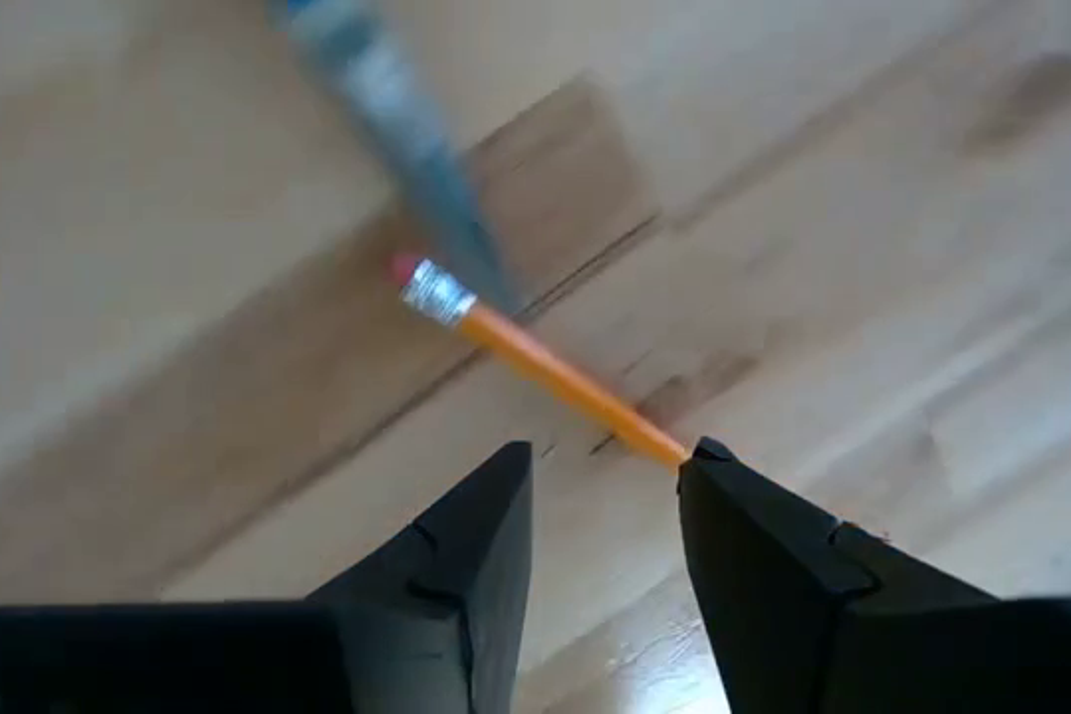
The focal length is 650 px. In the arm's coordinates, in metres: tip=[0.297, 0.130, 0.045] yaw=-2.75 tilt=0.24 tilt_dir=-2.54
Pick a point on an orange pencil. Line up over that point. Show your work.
Orange pencil: at (542, 367)
Going straight down, the gripper lands at: (551, 374)
Gap right in the image ≈ -0.002 m
Gap up in the image ≈ 0.002 m
Image right, in the arm's axes = (cos(yaw), sin(yaw)) = (cos(-2.75), sin(-2.75)) = (-0.924, -0.382)
Image up, in the arm's axes = (-sin(yaw), cos(yaw)) = (0.382, -0.924)
Move = gap right · image right + gap up · image up = -0.002 · (-0.924, -0.382) + 0.002 · (0.382, -0.924) = (0.003, -0.001) m
New position = tip + move = (0.297, 0.130) + (0.003, -0.001) = (0.300, 0.129) m
Distance to move = √(0.003² + (-0.001)²) = 0.003 m
Lined up before moving (within 0.02 m)? 0.003 < 0.02, so yes
